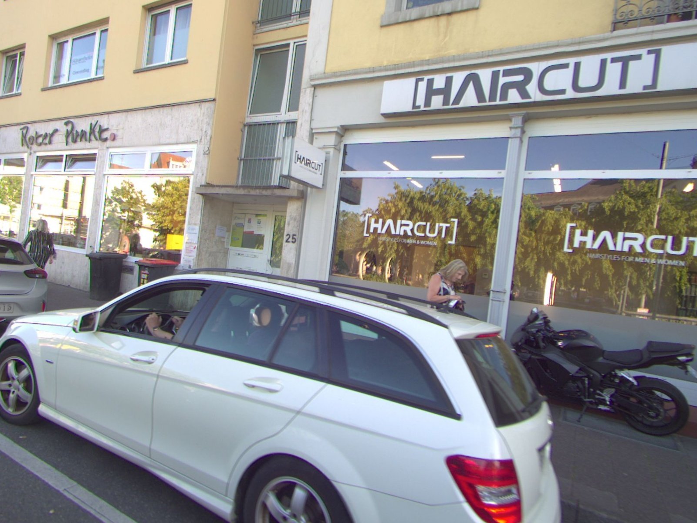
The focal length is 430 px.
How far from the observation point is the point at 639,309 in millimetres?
9447

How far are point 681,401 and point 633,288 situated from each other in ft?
18.8

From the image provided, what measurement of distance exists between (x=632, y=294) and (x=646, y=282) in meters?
0.35

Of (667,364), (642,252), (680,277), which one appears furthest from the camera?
(680,277)

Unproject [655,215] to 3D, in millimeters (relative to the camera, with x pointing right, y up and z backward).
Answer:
(6605, 938, -9478)

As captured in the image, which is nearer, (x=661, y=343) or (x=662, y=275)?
(x=661, y=343)

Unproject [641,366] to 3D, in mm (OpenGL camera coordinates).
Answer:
(3159, -1089, -4697)

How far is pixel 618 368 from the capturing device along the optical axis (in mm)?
4693

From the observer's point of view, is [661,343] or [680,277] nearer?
[661,343]

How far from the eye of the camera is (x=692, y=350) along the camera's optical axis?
442 cm

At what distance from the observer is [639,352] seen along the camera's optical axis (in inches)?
189

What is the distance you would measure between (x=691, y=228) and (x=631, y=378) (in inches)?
250

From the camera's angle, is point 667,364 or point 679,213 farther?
point 679,213

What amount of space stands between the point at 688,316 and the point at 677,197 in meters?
2.37

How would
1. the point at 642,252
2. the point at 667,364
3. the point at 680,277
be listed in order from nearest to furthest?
the point at 667,364
the point at 642,252
the point at 680,277

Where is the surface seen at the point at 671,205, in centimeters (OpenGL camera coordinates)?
(687, 113, -938)

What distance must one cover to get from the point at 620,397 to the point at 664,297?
5918 millimetres

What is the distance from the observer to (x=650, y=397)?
4629 millimetres

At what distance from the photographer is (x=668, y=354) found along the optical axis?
14.6 feet

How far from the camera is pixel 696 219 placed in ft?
30.0

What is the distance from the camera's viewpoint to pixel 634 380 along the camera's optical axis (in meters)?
4.59

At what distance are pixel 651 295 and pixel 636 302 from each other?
0.31 meters

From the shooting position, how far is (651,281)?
9.41 meters
